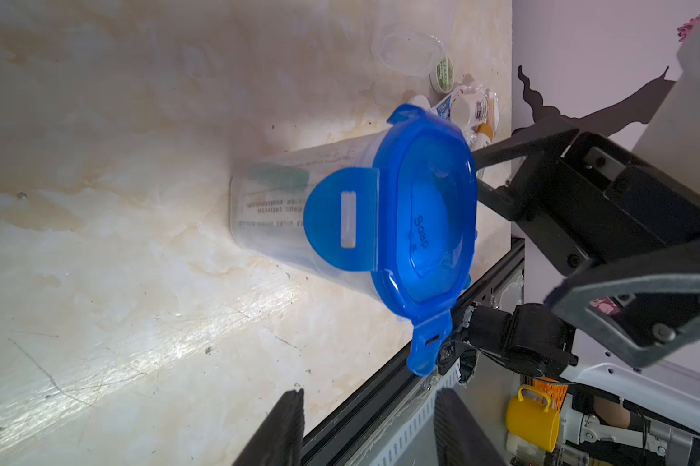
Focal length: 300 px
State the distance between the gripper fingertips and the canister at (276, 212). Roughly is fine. 104 mm.
